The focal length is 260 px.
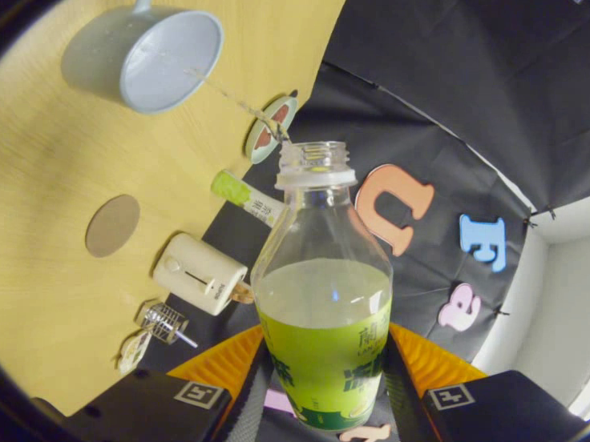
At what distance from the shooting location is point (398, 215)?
872 millimetres

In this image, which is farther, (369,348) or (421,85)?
(421,85)

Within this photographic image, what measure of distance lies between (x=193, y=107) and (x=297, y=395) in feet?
1.436

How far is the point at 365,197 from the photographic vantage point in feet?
2.805

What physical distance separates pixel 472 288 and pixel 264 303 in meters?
1.151

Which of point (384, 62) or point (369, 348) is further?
point (384, 62)

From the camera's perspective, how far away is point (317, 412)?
0.113 metres

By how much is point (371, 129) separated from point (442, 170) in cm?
35.6

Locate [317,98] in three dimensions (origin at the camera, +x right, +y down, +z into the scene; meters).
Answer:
(0.066, -0.519, 0.849)

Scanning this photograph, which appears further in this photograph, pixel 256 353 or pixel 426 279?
pixel 426 279

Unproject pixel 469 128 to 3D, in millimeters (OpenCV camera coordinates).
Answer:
(703, -449, 821)

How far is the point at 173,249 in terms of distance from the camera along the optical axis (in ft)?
1.662

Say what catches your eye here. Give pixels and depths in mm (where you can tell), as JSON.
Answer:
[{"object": "cup", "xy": [145, 56]}, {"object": "bottle", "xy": [325, 305], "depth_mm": 95}]

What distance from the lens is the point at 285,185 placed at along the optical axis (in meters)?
0.107

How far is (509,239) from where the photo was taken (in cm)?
93.2

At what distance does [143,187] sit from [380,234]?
0.741 m

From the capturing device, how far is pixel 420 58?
66.8 centimetres

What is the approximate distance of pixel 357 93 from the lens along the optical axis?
0.867 m
